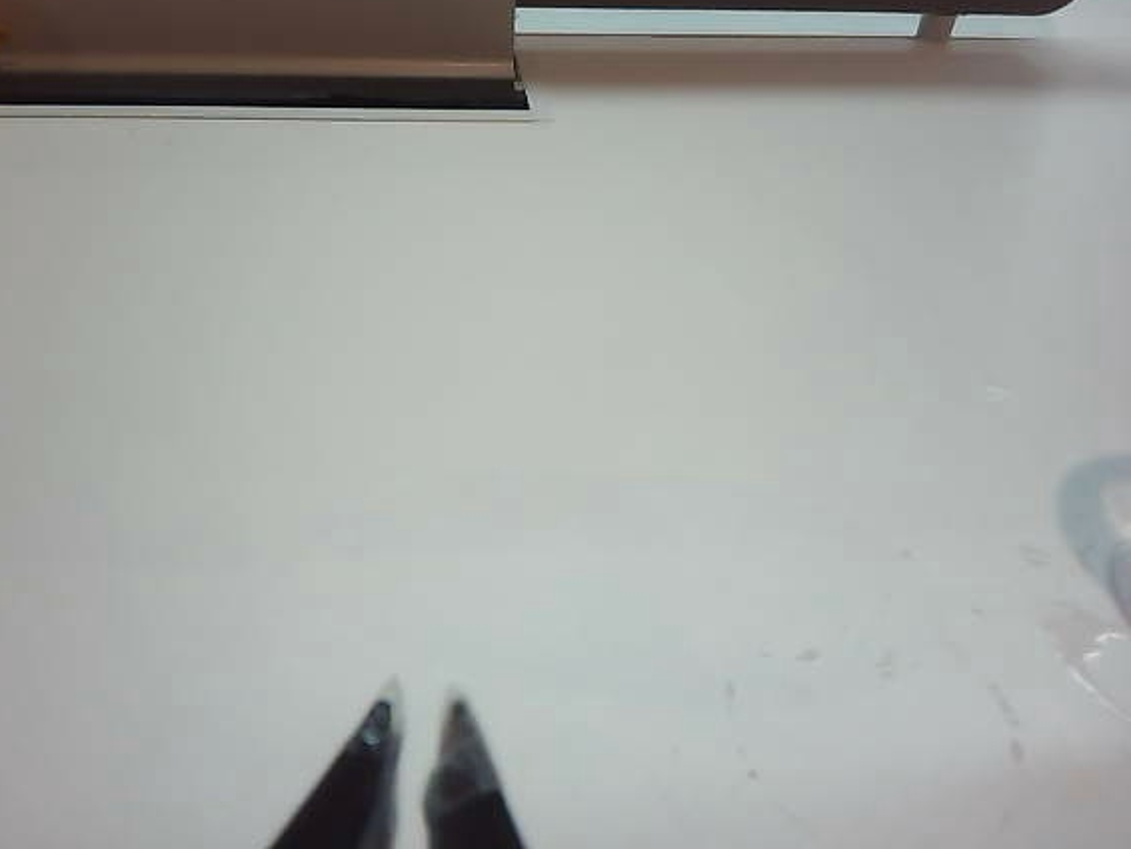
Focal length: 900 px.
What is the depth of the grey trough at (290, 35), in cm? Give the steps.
True size ~ 32.7 cm
Opposite edges: (1, 33), (513, 37)
Size in the image = sqrt((513 - 1)**2 + (37 - 33)**2) = 512 px
Depth = focal length * true size / size in the image = 900 * 32.7 / 512 = 57.5 cm
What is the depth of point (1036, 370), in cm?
34.6
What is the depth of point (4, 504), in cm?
27.3
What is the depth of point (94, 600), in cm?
24.7
